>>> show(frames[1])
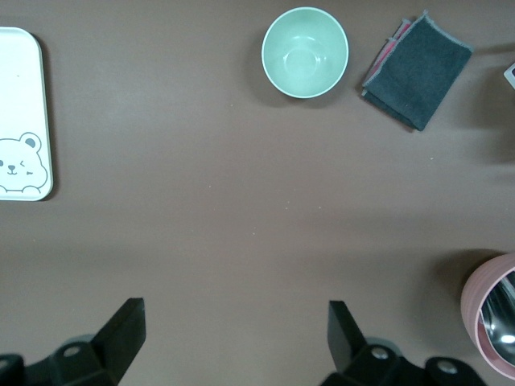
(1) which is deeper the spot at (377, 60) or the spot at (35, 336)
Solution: the spot at (35, 336)
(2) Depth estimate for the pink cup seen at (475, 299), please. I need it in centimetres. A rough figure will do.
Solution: 46 centimeters
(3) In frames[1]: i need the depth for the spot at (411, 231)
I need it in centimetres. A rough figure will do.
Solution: 52 centimeters
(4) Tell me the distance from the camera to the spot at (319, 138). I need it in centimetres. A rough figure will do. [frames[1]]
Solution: 50 centimeters
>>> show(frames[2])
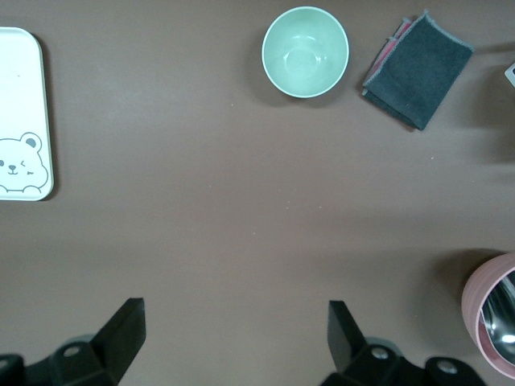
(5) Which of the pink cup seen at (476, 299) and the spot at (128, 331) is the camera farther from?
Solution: the pink cup seen at (476, 299)
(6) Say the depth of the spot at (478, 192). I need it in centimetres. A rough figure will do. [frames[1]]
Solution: 51 centimeters
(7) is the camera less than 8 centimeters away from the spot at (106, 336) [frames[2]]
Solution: no
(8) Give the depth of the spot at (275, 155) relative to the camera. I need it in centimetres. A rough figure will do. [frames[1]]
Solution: 50 centimeters
